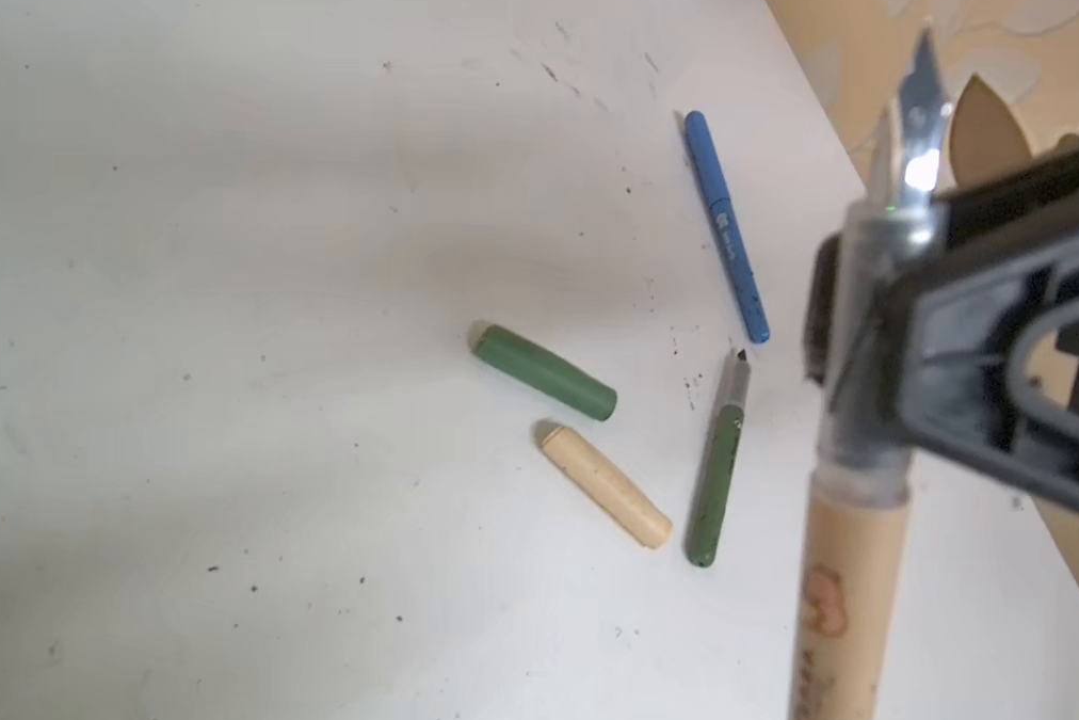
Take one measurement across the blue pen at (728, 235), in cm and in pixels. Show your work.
Actual span ≈ 13.8 cm
Edges: (690, 112), (762, 343)
Span in the image = √((762 - 690)² + (343 - 112)²) = 242 px
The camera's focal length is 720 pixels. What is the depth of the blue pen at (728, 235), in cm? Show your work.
Depth = focal length × actual span / span in the image = 720 × 13.8 / 242 = 41.1 cm
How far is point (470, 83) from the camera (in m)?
0.31
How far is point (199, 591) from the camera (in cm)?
17.4
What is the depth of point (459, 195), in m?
0.28
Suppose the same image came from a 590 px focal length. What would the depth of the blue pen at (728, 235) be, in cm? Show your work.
Depth = focal length × actual span / span in the image = 590 × 13.8 / 242 = 33.6 cm
